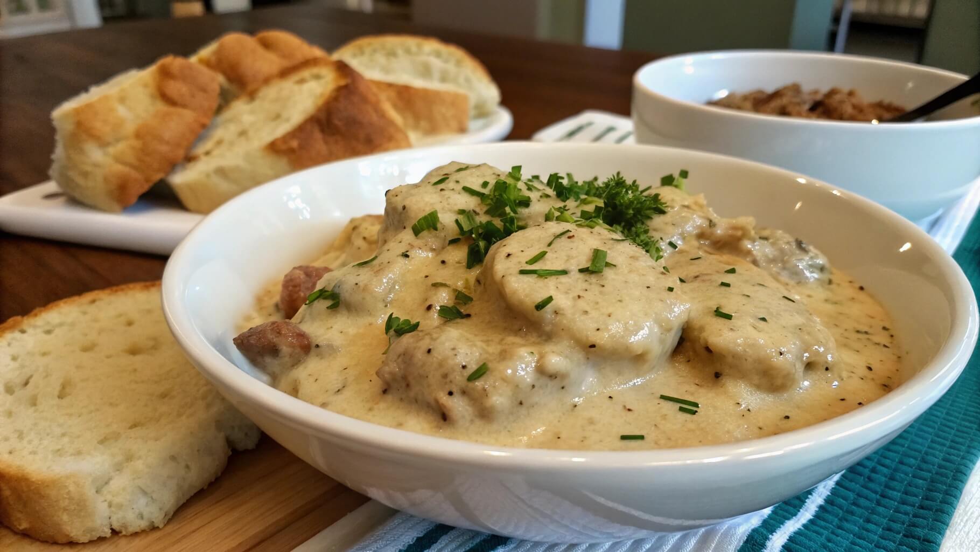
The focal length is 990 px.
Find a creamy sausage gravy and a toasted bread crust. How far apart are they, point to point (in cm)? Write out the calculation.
Creamy sausage gravy: at (579, 324), depth: about 26.6 cm
Toasted bread crust: at (128, 142), depth: about 47.6 cm
Difference in the image plane: about 21.3 cm
Depth difference = 47.6 - 26.6 = 21.0 cm
Distance = sqrt(difference in the image plane^2 + depth difference^2) = sqrt(21.3^2 + 21.0^2) = 29.9 cm
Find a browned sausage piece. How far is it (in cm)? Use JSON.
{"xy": [273, 345], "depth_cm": 29.1}
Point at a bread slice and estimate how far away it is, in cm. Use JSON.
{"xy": [287, 131], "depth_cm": 48.8}
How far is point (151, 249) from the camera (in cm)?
44.8
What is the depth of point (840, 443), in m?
0.228
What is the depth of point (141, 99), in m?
0.504
